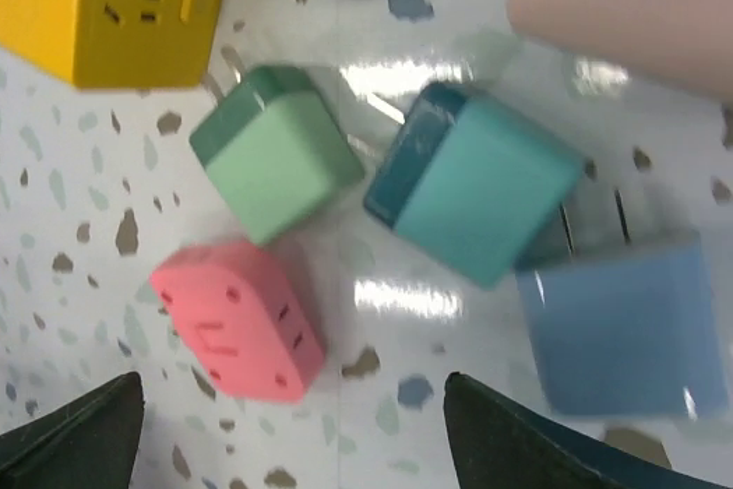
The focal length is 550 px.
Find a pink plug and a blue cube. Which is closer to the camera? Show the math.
Pink plug: at (236, 320), depth: about 19.7 cm
Blue cube: at (628, 329), depth: about 13.2 cm
Compare the depths: 13.2 < 19.7
Closer: blue cube
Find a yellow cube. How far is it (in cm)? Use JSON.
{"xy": [91, 20], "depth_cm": 15.3}
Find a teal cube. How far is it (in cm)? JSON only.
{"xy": [475, 173], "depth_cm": 13.8}
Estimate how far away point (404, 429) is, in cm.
20.9
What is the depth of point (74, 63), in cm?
15.6
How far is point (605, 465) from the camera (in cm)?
8.4
